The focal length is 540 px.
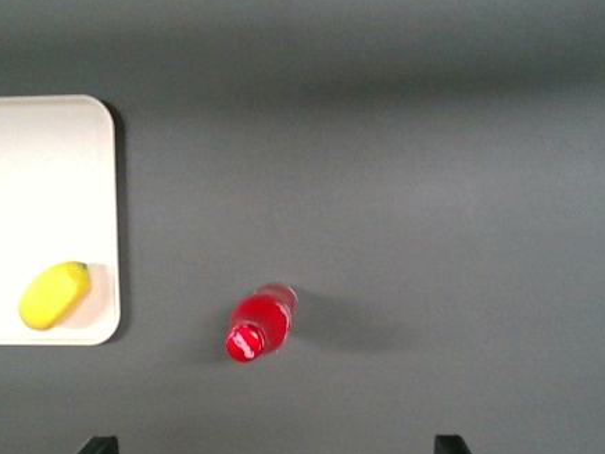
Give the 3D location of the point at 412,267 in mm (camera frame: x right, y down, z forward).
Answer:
(117, 43, 565)

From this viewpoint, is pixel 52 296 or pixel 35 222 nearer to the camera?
pixel 52 296

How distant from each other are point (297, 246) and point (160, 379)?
21.1 centimetres

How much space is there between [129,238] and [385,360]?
0.306 m

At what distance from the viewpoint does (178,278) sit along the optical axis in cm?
57.8

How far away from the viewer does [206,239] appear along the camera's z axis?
576 millimetres

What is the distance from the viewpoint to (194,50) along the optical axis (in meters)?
0.577

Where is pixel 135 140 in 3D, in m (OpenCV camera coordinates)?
(-0.179, -0.091, 0.580)

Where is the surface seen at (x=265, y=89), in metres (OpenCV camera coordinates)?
(-0.038, -0.144, 0.573)

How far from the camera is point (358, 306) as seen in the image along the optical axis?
56.8 cm

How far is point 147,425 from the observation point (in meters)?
0.580

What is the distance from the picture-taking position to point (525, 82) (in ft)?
1.836

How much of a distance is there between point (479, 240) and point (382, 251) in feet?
0.336

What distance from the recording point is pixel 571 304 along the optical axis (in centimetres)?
55.7

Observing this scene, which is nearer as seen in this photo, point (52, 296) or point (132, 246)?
point (52, 296)

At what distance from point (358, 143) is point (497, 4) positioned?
0.200 meters

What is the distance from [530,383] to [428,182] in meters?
0.242

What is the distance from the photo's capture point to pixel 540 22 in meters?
0.559

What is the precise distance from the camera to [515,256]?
0.560 meters

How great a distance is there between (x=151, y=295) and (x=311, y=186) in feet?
0.686
